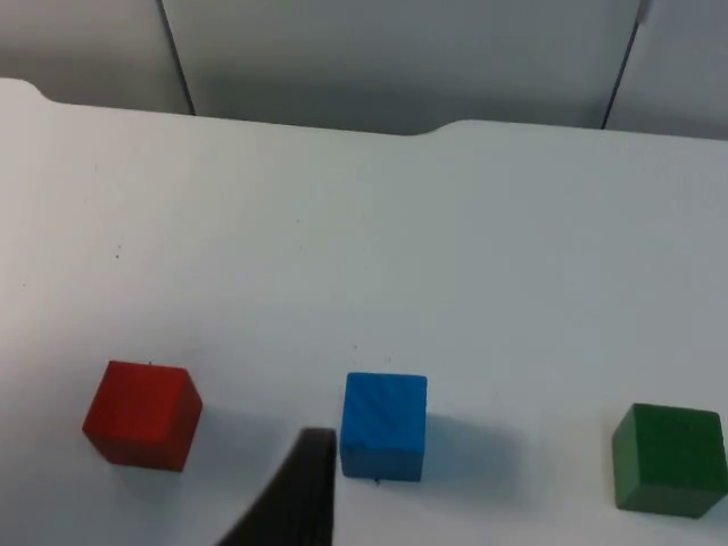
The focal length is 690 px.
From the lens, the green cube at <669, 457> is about 393 mm away.
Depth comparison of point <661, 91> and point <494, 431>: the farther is point <661, 91>.
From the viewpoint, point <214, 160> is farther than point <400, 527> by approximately 200 mm.
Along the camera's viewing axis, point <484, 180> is 601 mm out.
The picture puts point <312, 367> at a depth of 492 mm.
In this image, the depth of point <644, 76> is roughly 622 mm.
